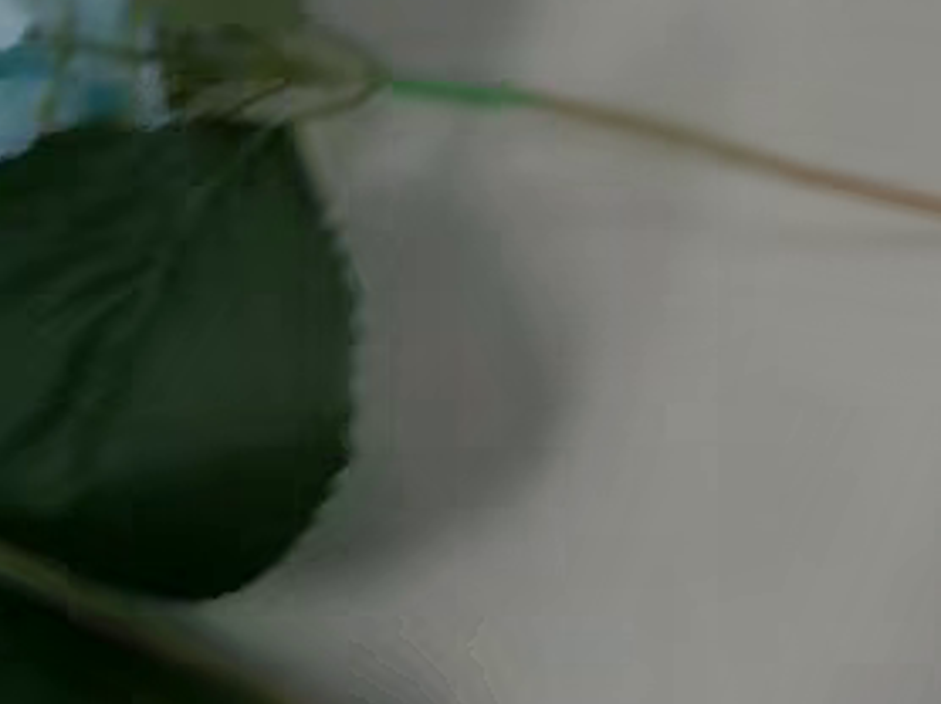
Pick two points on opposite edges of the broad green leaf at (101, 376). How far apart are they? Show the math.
Physical span ≈ 7.4 cm
Endpoints: (101, 130), (101, 580)
Apparent span = 580 - 130 = 450 px
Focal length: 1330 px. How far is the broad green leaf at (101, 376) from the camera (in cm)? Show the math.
Depth = focal length × physical span / apparent span = 1330 × 7.4 / 450 = 21.9 cm
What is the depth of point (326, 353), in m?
0.21
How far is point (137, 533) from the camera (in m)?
0.21
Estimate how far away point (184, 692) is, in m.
0.23
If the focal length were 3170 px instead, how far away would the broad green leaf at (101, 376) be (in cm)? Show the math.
Depth = focal length × physical span / apparent span = 3170 × 7.4 / 450 = 52.1 cm
